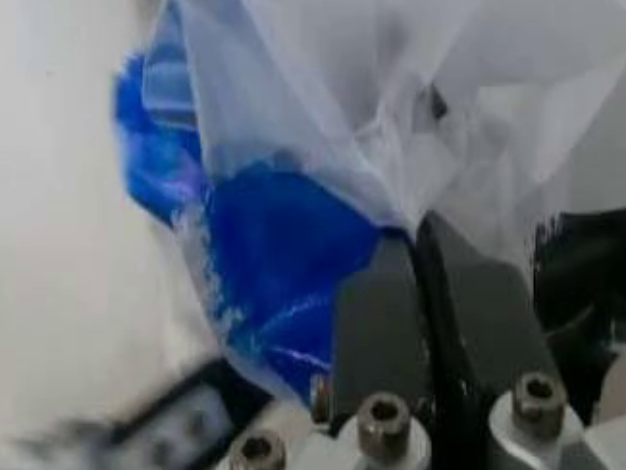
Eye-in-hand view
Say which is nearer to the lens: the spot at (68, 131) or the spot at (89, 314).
the spot at (68, 131)
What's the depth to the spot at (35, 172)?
roughly 41.8 centimeters
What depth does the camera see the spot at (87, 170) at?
roughly 40.1 centimeters
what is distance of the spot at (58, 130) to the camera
roughly 39.6 centimeters
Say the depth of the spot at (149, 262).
roughly 41.6 centimeters
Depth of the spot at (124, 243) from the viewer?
roughly 41.8 centimeters
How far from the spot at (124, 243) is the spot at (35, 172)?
roughly 6.7 centimeters
